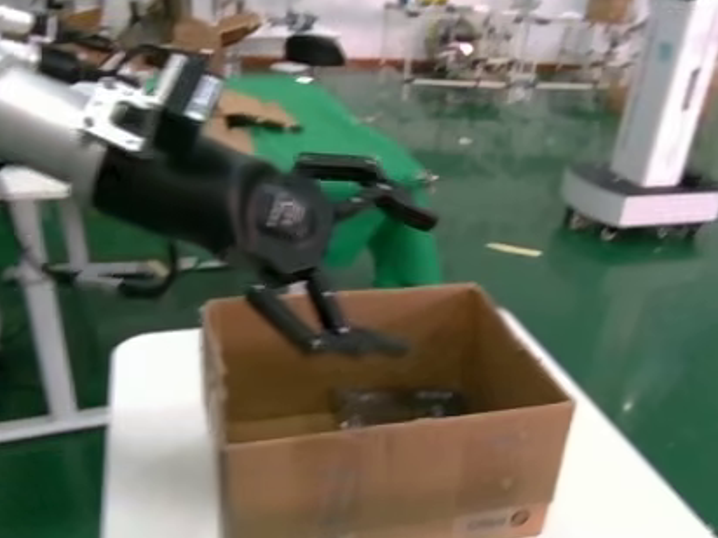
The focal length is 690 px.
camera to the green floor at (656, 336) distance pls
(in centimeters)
Roughly 244.5cm.
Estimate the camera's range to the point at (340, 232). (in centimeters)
Roughly 166.1cm.
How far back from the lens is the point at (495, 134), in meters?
Roughly 4.841m.
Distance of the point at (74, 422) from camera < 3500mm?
Yes.
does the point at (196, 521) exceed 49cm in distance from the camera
Yes.
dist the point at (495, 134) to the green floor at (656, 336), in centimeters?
Roughly 267.4cm.
